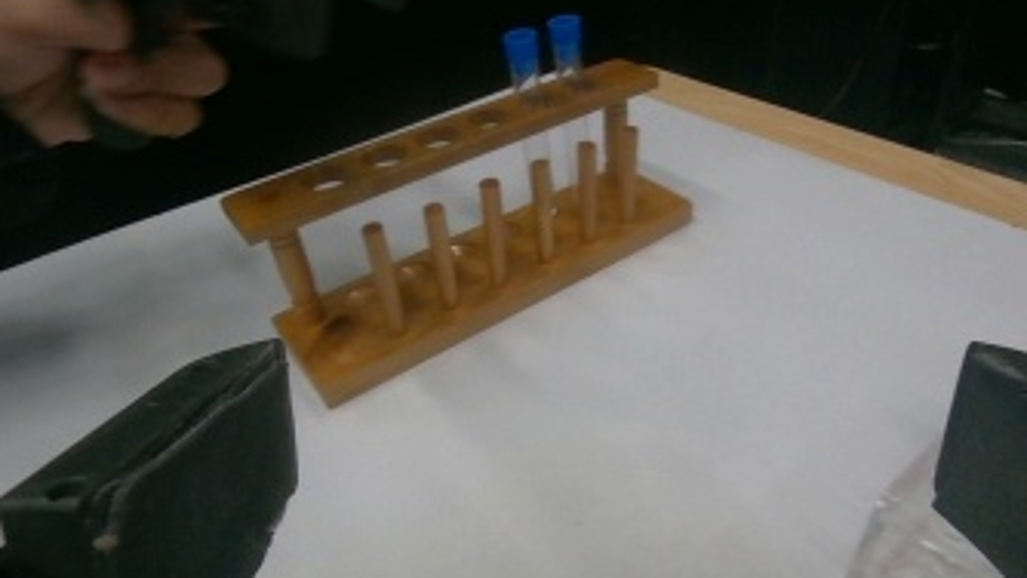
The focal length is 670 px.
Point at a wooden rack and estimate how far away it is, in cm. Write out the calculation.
Pixel: (364, 330)
Edges: (290, 297), (634, 147)
Size in the image = √((634 - 290)² + (297 - 147)²) = 375 px
Real size ≈ 19.9 cm
Depth = focal length × real size / size in the image = 670 × 19.9 / 375 = 35.6 cm
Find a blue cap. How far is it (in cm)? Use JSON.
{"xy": [521, 38], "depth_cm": 32.9}
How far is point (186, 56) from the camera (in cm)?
26.3
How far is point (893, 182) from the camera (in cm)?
47.1
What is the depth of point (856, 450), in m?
0.272
